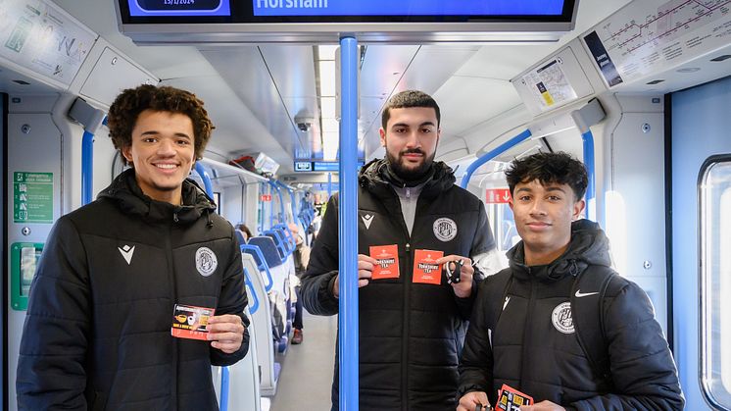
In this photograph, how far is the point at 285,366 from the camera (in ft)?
20.1

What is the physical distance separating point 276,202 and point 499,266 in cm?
1422

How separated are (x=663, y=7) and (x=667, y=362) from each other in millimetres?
1659

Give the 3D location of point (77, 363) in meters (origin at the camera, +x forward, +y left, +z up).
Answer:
(1.42, 0.89, -0.49)

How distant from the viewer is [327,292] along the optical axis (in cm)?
175

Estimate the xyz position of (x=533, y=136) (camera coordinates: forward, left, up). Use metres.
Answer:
(3.35, -1.22, 0.50)

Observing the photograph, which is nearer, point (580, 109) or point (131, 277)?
point (131, 277)

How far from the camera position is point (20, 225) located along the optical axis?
9.00 feet

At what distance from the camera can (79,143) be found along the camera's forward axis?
2.76 m

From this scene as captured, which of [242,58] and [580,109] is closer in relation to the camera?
[580,109]

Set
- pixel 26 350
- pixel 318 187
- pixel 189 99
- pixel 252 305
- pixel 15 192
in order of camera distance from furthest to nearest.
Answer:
pixel 318 187
pixel 252 305
pixel 15 192
pixel 189 99
pixel 26 350

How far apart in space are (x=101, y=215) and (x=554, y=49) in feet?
9.43

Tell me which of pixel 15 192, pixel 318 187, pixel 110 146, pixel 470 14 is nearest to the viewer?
pixel 470 14

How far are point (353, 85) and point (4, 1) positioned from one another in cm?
179

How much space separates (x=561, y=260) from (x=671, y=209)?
1.92m

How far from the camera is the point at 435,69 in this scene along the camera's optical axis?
3.78m

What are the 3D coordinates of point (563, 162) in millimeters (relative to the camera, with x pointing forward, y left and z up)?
(1675, -720, 157)

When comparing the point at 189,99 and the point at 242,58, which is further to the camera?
the point at 242,58

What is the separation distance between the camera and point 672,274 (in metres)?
2.95

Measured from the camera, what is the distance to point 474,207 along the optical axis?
1879 millimetres

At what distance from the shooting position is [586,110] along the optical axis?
2.99 m

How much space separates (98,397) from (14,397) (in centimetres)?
183

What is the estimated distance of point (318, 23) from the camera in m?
1.16
